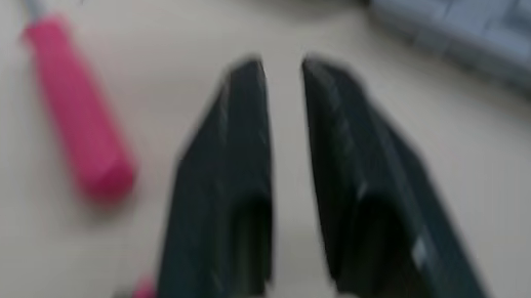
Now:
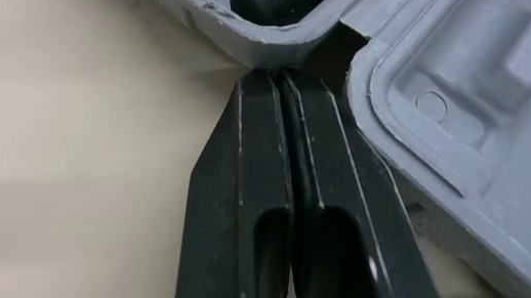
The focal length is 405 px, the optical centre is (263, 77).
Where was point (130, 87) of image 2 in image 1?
[268, 11]
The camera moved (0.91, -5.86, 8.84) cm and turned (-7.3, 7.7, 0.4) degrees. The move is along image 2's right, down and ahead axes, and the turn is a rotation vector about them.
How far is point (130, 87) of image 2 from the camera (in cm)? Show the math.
Match in image 1: (268, 11)
Lens distortion: small
With the camera's turn undone = (268, 11) rotated by (7.3, -7.7, -0.4) degrees = (212, -44)
Shift in y = -44 - 87 = -131 px
Pixels from centre = -44 - 77 = -121 px
Depth = (focal length * move down - pixels from centre * move ahead) / shift = (405 * (-5.86) - (-121) * 8.84) / (-131) = (-2373.3 - (-1069.64)) / (-131) = -1303.66 / (-131) = 10.0 cm
